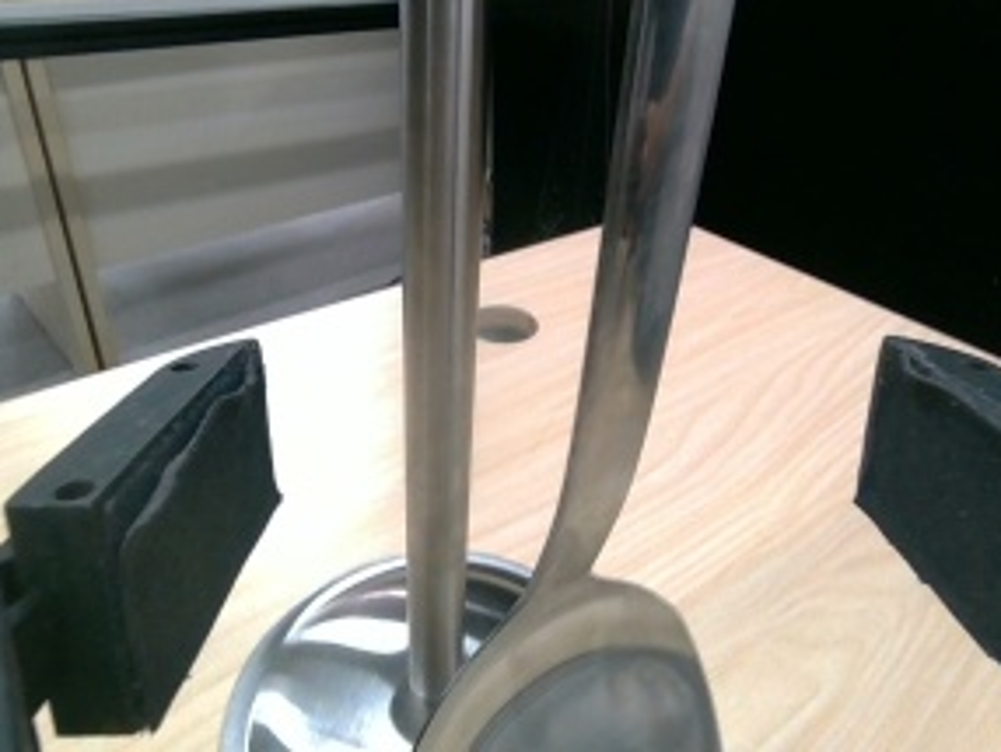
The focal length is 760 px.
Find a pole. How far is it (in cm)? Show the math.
Pixel: (439, 264)
Opposite edges: (404, 318), (474, 318)
Span in pixels = 474 − 404 = 70 px
Actual span ≈ 1.6 cm
Depth = focal length × actual span ÷ span in pixels = 760 × 1.6 ÷ 70 = 17.4 cm
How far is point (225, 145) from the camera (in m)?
1.394
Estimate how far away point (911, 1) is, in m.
0.870
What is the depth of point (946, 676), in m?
0.296
